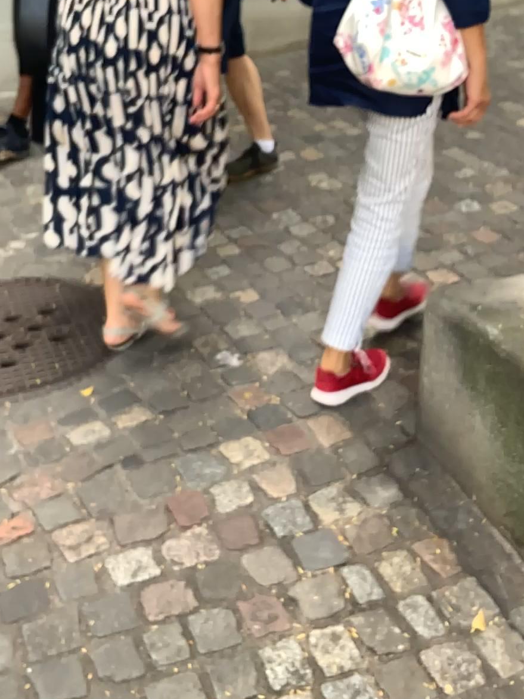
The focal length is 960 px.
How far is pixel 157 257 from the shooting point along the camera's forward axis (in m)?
2.49

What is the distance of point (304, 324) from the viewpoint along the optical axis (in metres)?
2.78

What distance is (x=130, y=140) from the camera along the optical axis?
2.33 meters

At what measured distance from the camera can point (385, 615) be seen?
1876 mm

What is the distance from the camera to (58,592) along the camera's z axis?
1.92 meters

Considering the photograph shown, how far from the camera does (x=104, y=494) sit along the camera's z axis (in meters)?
2.16

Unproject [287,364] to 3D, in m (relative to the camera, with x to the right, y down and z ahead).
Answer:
(0.07, 0.04, 2.60)

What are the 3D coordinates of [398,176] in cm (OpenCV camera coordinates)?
(31, -39, 216)

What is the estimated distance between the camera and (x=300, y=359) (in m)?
2.61

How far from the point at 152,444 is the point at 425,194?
1769mm

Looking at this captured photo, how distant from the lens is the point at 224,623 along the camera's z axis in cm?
185

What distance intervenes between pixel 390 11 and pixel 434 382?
2.73 feet

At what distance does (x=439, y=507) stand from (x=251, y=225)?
155 cm

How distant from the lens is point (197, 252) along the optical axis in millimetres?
3203

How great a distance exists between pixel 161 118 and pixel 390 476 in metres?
1.00

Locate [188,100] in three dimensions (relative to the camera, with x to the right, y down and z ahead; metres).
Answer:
(-0.18, -0.60, 2.31)

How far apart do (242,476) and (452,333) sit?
0.57m
